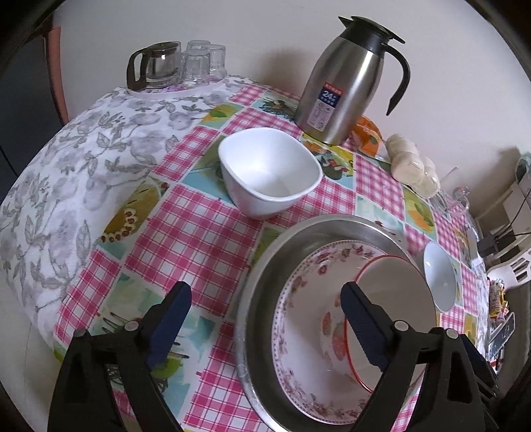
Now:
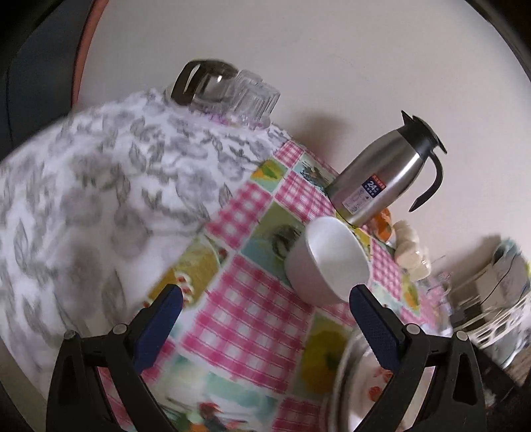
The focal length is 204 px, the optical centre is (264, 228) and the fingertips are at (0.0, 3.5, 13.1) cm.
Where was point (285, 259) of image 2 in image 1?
[225, 180]
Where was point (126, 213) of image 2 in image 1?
[93, 180]
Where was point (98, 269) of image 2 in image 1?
[75, 223]
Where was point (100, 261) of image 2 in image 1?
[76, 218]
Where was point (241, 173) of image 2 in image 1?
[190, 122]
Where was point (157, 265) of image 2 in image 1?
[112, 208]
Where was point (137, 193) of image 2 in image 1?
[102, 164]
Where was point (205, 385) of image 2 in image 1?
[141, 301]
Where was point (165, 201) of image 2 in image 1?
[122, 162]
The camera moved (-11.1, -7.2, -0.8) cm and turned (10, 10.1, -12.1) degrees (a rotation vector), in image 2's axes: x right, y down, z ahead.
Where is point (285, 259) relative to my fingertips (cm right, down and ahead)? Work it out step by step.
In image 1: (225, 180)
Lens distortion: small
Without the rotation = (225, 180) rotated by (-10, -10.1, 12.1) degrees = (196, 204)
Shift in x = 196 - 285 = -89 px
Pixels from centre = 196 - 264 = -68 px
Depth = (focal length * move right - pixels from centre * move ahead) / shift = (204 * (-11.1) - (-68) * (-0.8)) / (-89) = (-2264.4 - 54.4) / (-89) = -2318.8 / (-89) = 26.1 cm
Right of the camera = (x - centre x) * depth / focal length = (285 - 264) * 26.1 / 204 = 2.7 cm
Down from the camera = (y - centre y) * depth / focal length = (259 - 228) * 26.1 / 204 = 4.0 cm
Offset = (right, down, depth) - fingertips = (2.7, 4.0, 26.1) - (0.0, 3.5, 13.1) = (2.7, 0.5, 13.0) cm
If I closed now, would that point be between the fingertips? no
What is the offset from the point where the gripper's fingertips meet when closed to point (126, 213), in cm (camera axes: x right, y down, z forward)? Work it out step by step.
In image 1: (93, 180)
Lens distortion: too large to triangulate
Depth by eye ~ 18.7 cm
Right of the camera ~ -15.2 cm
Down from the camera ~ -1.7 cm
Offset = (right, down, depth) - fingertips = (-15.2, -1.7, 18.7) - (0.0, 3.5, 13.1) = (-15.2, -5.2, 5.6) cm
If I closed now, would that point be between the fingertips? no
